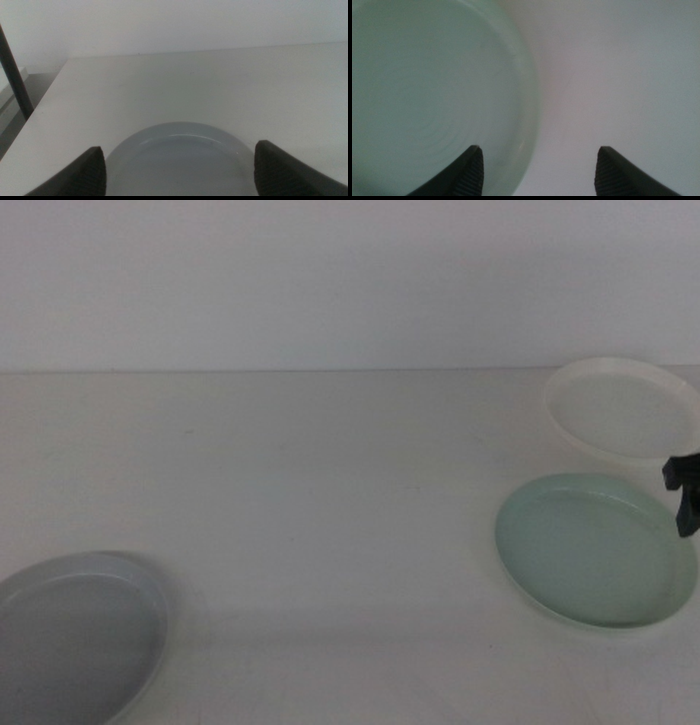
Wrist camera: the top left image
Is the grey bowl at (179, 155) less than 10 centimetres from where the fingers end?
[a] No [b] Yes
[a]

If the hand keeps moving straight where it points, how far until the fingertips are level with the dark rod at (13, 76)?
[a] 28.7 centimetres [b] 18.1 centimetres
[a]

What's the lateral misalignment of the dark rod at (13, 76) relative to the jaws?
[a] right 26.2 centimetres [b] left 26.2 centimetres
[b]

